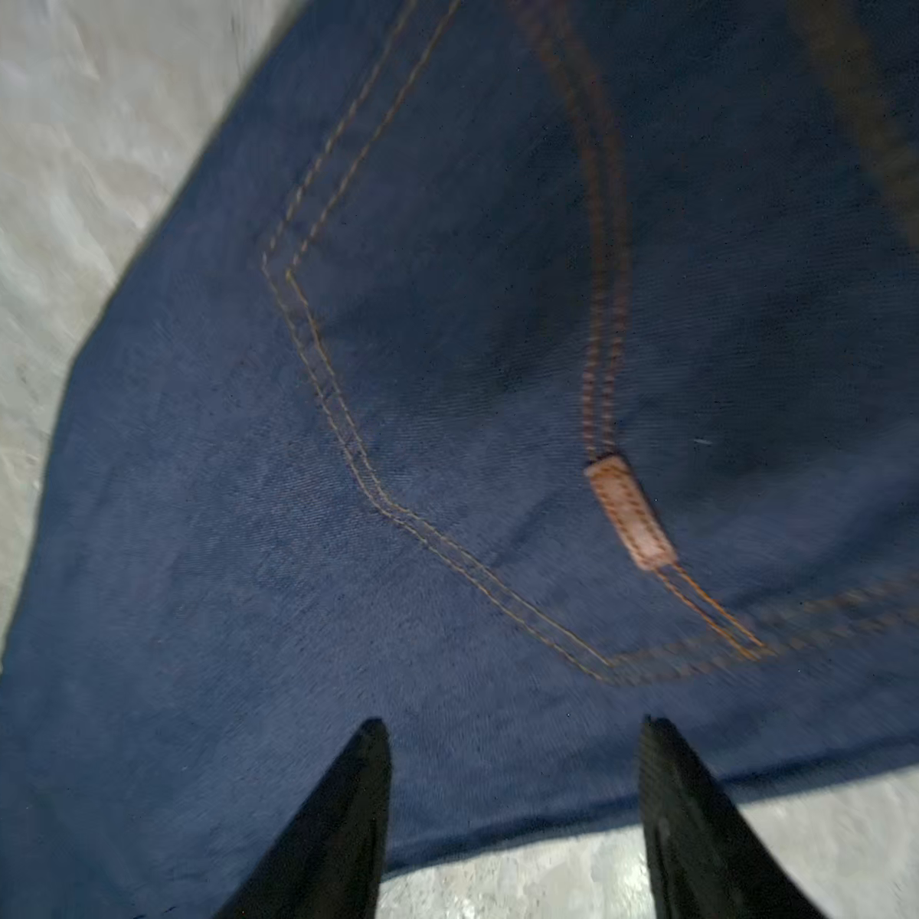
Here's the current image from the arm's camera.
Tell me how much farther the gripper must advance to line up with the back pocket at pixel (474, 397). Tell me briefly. 75 mm along the approach axis.
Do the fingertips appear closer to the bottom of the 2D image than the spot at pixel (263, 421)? Yes.
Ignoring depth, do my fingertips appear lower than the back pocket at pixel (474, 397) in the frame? Yes.
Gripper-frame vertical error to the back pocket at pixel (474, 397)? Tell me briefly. About 37 mm up.
